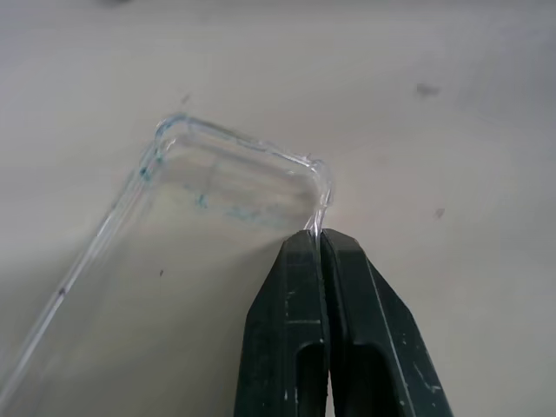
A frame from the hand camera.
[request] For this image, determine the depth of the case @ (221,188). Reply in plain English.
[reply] It's roughly 4.4 inches from the lens.
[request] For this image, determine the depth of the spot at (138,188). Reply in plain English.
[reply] It's roughly 4.3 inches from the lens.
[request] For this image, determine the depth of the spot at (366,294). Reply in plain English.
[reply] It's roughly 2.6 inches from the lens.
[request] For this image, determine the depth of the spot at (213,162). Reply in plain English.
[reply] It's roughly 4.5 inches from the lens.
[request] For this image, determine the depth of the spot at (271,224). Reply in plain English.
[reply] It's roughly 4.3 inches from the lens.
